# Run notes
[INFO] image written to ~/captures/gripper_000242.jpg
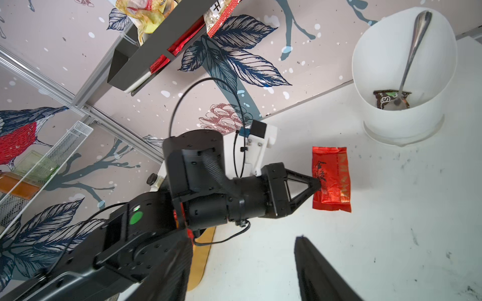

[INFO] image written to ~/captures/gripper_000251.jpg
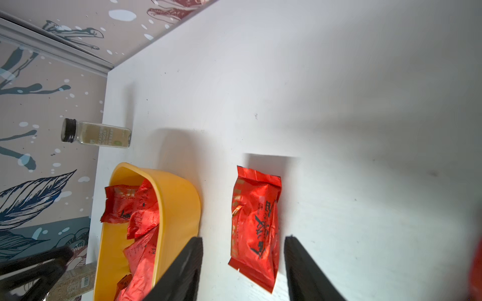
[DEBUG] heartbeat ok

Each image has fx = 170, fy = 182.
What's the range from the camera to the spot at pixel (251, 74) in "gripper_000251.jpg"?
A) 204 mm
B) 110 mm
A) 204 mm
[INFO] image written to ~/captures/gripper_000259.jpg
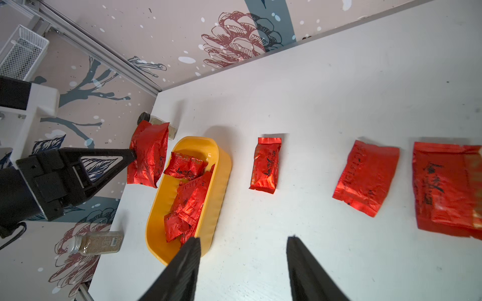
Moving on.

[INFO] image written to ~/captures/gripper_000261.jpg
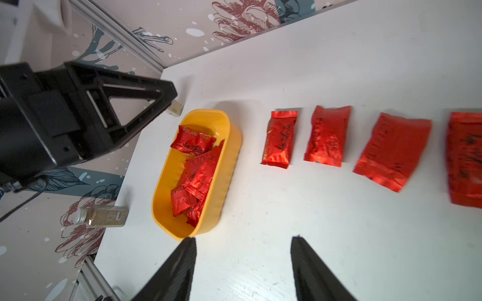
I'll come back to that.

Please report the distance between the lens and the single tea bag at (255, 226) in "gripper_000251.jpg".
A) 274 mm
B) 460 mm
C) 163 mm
C) 163 mm
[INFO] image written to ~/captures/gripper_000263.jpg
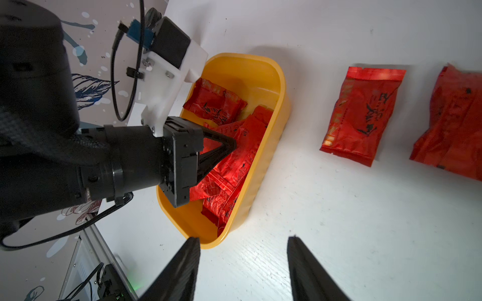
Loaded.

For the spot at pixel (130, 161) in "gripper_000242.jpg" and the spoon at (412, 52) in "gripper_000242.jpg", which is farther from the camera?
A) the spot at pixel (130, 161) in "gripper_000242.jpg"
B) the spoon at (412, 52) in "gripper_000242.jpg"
A) the spot at pixel (130, 161) in "gripper_000242.jpg"
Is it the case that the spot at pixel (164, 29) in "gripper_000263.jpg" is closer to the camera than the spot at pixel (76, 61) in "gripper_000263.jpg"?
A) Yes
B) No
A) Yes
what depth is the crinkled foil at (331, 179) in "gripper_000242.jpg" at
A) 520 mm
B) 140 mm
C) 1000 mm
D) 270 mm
D) 270 mm
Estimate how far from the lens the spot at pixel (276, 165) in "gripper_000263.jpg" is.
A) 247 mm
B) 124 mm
A) 247 mm
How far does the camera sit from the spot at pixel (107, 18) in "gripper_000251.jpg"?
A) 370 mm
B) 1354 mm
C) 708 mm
A) 370 mm
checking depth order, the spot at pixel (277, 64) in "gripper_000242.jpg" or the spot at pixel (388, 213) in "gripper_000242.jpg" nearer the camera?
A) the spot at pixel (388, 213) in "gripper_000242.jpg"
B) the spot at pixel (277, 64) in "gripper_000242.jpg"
A) the spot at pixel (388, 213) in "gripper_000242.jpg"
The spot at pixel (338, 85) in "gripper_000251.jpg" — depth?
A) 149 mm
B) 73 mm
A) 149 mm
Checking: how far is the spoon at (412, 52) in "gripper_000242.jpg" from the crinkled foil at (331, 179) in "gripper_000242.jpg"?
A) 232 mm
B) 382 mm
A) 232 mm
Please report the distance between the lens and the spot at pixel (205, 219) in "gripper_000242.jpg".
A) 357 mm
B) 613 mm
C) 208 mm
C) 208 mm
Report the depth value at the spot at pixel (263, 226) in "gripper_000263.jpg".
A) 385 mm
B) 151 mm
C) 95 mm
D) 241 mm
D) 241 mm
